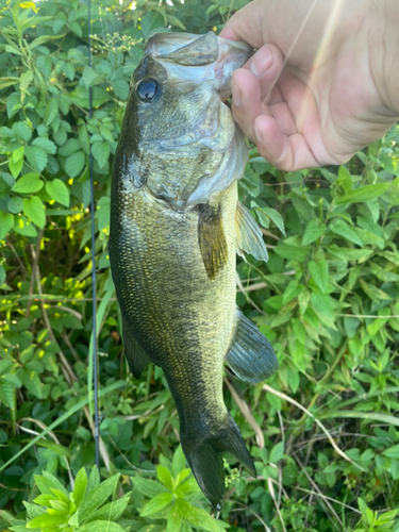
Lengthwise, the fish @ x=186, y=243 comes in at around 0.300 m.
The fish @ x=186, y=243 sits 0.281 m from the camera.
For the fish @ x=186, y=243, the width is 0.096 m.
